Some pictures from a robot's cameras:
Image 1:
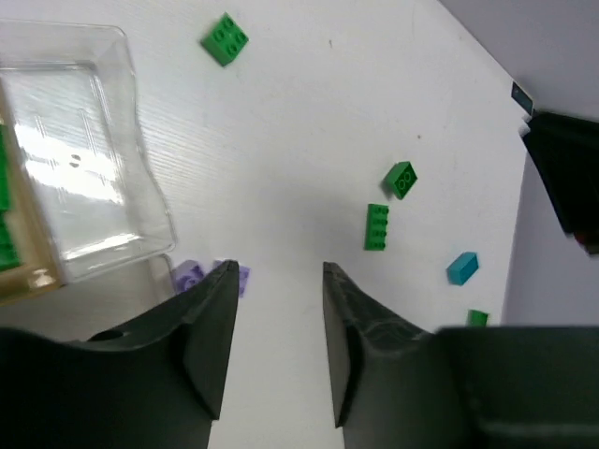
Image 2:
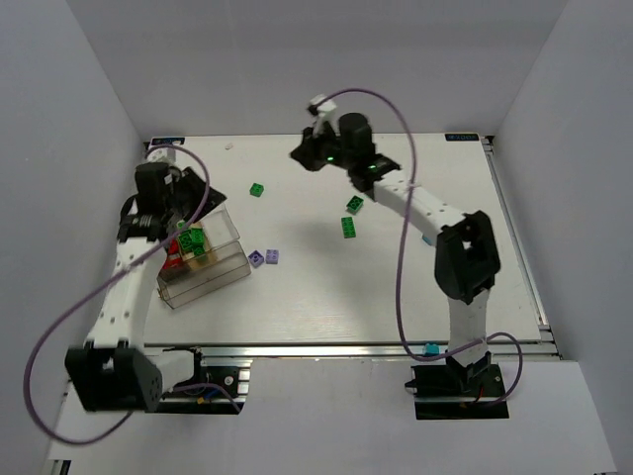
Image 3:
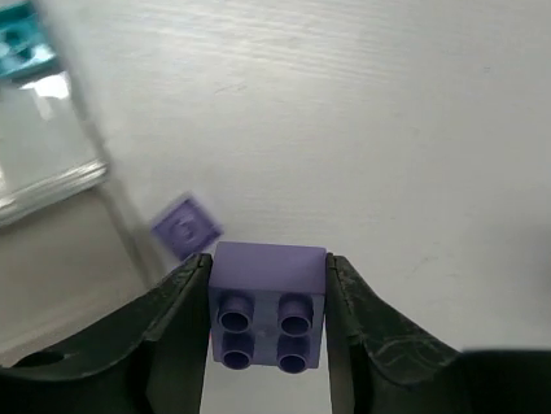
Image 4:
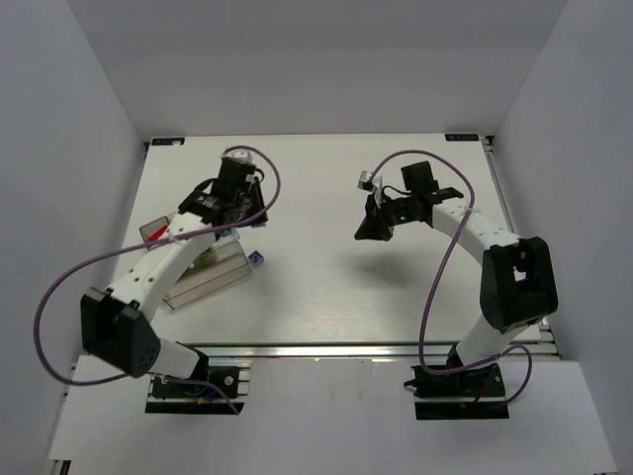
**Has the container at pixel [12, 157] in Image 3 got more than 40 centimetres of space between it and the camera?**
no

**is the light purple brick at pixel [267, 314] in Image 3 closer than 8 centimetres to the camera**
no

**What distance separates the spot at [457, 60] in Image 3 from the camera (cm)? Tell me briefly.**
33.2 centimetres, roughly.

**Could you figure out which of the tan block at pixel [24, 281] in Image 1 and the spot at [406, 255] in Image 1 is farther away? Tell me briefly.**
Looks like the spot at [406, 255] in Image 1.

